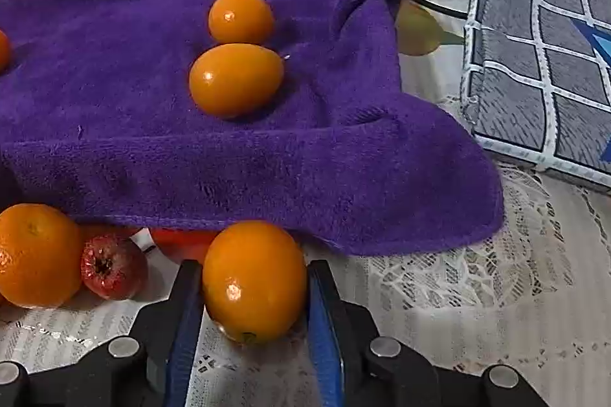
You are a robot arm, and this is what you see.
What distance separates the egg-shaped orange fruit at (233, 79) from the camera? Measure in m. 0.161 meters.
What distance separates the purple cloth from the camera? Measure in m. 0.190 meters.
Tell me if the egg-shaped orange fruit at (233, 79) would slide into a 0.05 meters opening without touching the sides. Yes.
